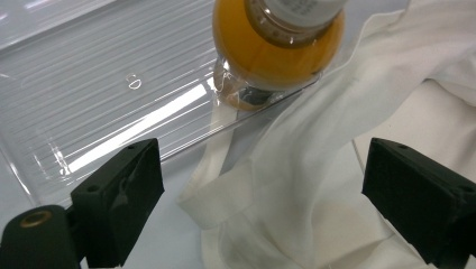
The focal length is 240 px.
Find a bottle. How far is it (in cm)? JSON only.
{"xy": [278, 36], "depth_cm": 9.3}
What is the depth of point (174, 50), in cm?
22.6
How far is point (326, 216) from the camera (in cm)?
24.6
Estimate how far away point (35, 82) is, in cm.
21.4
